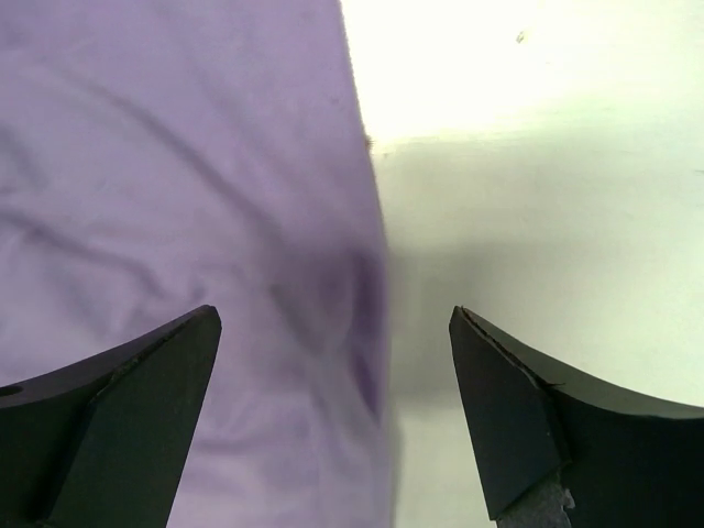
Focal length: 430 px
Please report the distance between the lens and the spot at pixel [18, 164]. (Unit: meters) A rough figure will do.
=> roughly 0.22 meters
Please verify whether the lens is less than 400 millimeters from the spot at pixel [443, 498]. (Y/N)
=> Y
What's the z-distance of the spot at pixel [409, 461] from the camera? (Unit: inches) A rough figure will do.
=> roughly 9 inches
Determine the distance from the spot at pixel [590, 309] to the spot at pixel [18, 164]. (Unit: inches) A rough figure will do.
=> roughly 12 inches
